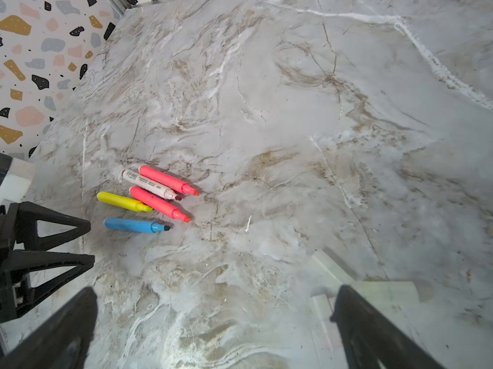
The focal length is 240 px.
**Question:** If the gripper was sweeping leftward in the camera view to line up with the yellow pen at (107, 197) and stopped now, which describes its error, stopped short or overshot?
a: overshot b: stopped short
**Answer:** b

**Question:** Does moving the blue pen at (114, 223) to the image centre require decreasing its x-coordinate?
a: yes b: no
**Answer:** b

